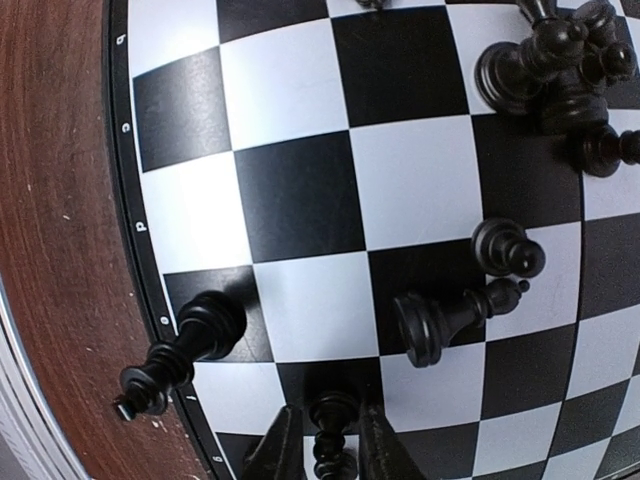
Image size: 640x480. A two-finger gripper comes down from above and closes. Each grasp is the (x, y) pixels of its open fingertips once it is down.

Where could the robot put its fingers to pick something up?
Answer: [[276, 421], [384, 425]]

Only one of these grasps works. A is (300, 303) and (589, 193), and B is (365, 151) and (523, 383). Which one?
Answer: A

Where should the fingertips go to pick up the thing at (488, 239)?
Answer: [[325, 354], [583, 205]]

